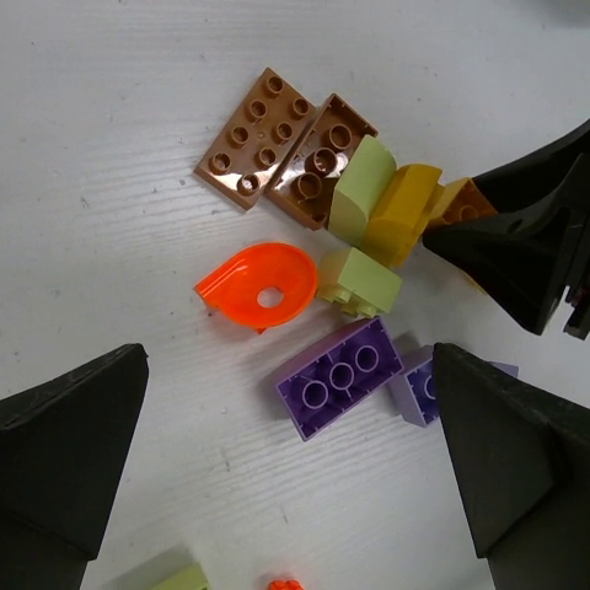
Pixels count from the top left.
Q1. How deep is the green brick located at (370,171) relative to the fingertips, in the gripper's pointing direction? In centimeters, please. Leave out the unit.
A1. 9.9

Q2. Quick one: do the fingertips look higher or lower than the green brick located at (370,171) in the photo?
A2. lower

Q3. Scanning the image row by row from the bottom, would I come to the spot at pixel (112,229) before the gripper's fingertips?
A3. no

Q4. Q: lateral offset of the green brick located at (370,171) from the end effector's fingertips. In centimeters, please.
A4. right by 3.6

